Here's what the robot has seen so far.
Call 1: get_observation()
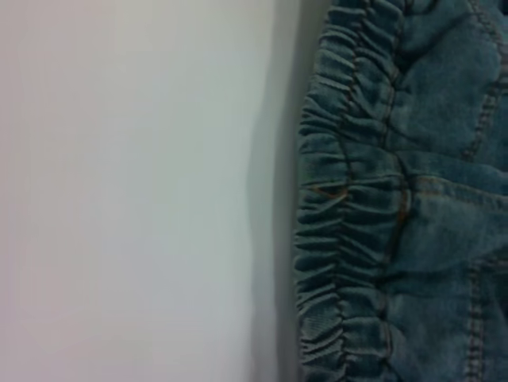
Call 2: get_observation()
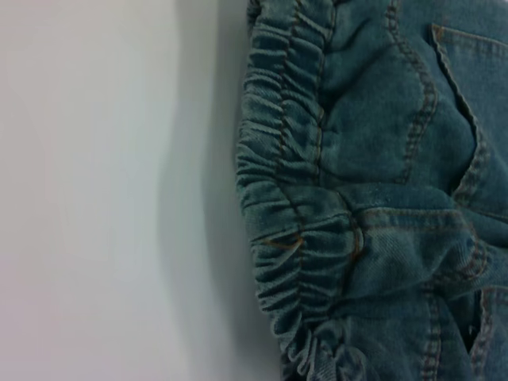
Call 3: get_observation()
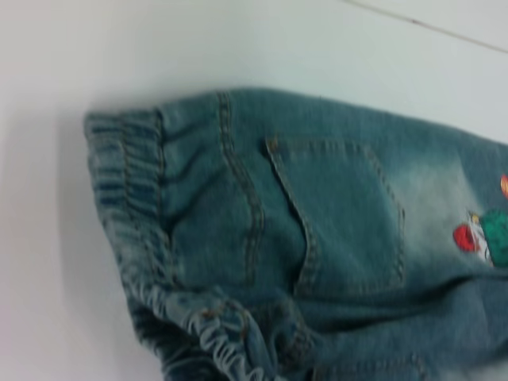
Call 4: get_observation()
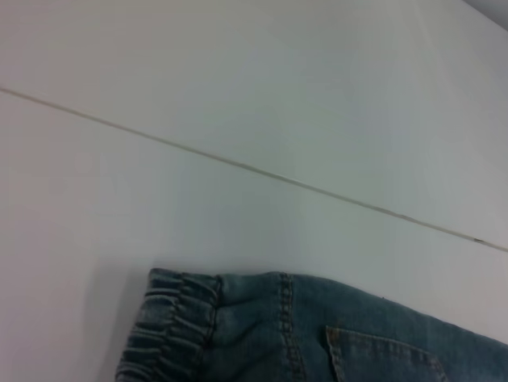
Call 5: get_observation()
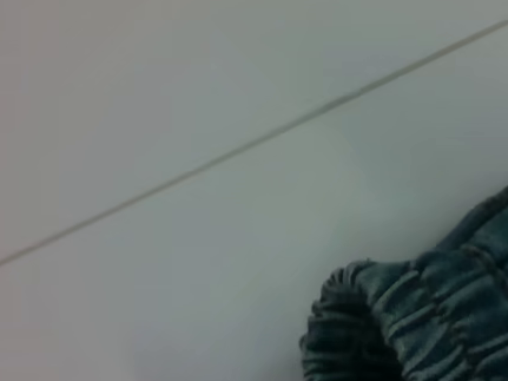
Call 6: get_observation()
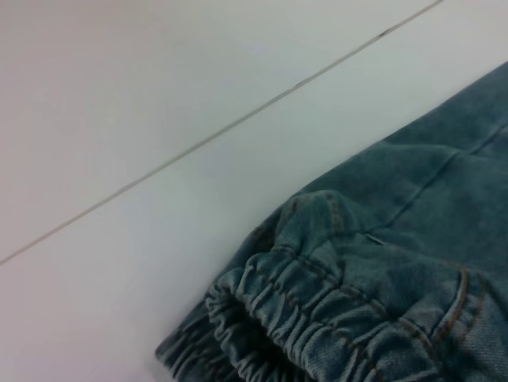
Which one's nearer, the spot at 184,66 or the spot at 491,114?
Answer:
The closer one is the spot at 491,114.
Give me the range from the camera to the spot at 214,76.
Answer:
That's 17.4 inches.
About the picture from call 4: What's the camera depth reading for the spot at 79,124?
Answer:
Roughly 12.3 inches.
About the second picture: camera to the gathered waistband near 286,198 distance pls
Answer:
Roughly 8.7 inches.
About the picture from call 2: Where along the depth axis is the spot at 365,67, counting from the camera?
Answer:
That's 10.2 inches.
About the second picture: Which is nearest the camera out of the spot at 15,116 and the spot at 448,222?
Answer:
Pretty sure it's the spot at 15,116.
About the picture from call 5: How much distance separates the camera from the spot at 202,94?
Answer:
About 14.4 inches.
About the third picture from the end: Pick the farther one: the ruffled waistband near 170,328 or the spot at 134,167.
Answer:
The spot at 134,167 is farther.
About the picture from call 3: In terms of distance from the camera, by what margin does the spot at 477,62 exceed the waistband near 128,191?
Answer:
Looks like 11.5 inches.
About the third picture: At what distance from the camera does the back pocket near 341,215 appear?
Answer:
Depth: 14.6 inches.
